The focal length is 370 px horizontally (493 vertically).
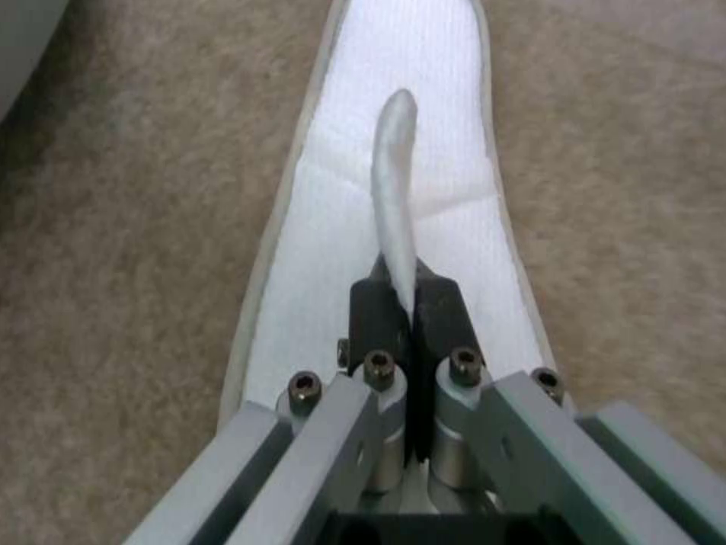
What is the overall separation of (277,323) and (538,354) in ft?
0.353

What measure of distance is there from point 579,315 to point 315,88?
0.162 meters

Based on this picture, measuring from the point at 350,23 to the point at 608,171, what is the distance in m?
0.162

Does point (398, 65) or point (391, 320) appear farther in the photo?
point (398, 65)

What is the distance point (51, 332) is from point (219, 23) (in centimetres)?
16.9

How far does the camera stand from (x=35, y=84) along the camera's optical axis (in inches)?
8.37

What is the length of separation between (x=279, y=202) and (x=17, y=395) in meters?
0.118

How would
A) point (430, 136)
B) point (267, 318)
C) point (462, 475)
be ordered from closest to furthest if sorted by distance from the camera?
point (462, 475)
point (267, 318)
point (430, 136)

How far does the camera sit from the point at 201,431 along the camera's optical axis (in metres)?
0.139

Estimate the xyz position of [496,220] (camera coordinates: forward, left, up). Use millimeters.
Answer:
(176, -63, 19)

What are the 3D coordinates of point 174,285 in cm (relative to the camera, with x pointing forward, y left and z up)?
(16.3, 8.3, -0.4)

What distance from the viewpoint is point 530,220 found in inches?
7.03

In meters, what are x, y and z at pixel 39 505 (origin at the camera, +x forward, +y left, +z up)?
(0.128, 0.112, -0.061)

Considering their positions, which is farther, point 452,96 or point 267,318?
point 452,96

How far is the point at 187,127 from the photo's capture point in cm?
20.2

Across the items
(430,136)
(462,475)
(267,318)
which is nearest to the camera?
(462,475)

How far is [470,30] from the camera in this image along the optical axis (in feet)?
0.748

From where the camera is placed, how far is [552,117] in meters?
0.208

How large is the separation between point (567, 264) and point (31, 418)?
22.5 centimetres

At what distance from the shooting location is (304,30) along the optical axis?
239mm

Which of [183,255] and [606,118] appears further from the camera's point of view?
[606,118]

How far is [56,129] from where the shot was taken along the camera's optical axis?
0.199m

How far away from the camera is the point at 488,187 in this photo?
0.183 m
